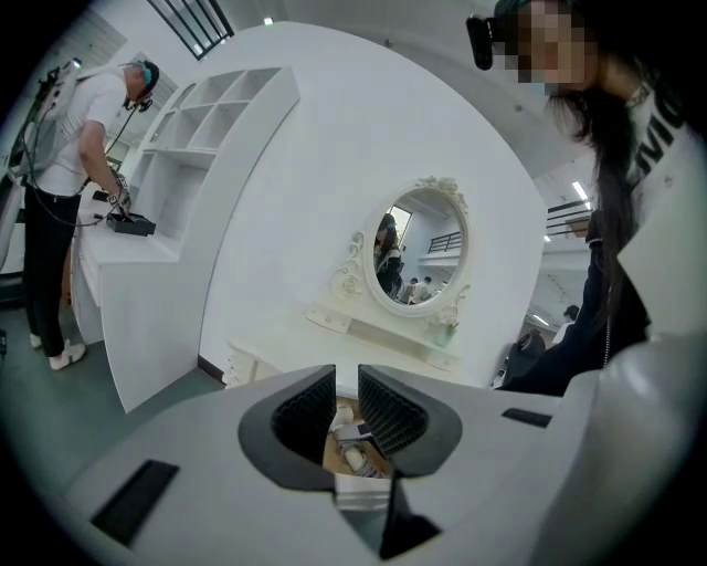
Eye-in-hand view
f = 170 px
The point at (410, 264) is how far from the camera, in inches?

29.0 in or so.

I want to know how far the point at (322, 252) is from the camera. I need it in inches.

I'd estimate 28.8 in.

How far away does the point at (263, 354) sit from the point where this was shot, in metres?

I'd say 0.339 m.

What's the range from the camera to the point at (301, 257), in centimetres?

Estimated at 74.0 cm.

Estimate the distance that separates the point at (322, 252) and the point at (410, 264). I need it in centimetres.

Close to 40.5 cm.

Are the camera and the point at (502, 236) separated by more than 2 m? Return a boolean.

False

